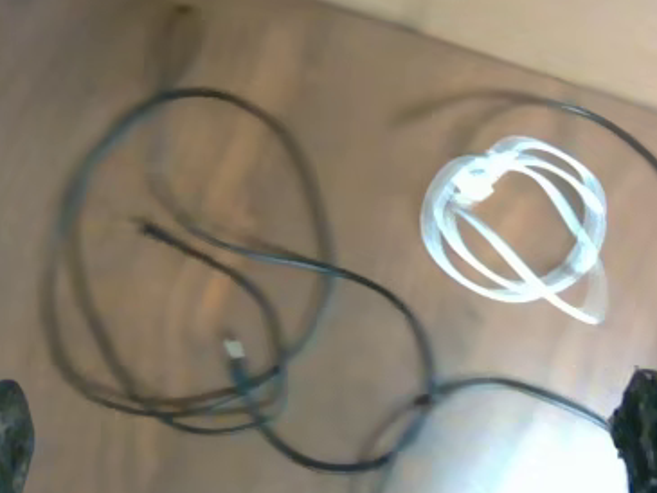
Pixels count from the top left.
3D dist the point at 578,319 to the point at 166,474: 31.4 cm
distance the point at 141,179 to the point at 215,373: 16.0 cm
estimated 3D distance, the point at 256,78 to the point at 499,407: 30.3 cm
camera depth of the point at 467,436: 41.3 cm
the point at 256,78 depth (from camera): 45.2 cm
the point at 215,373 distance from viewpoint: 42.9 cm
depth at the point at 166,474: 42.4 cm
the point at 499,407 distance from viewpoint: 41.3 cm
